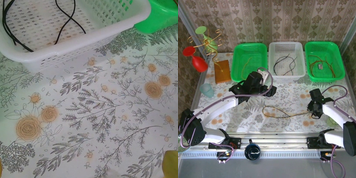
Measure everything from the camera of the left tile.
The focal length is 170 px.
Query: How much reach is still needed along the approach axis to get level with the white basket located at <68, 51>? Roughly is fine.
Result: 16 cm
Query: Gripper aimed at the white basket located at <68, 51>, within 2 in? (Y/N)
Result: Y
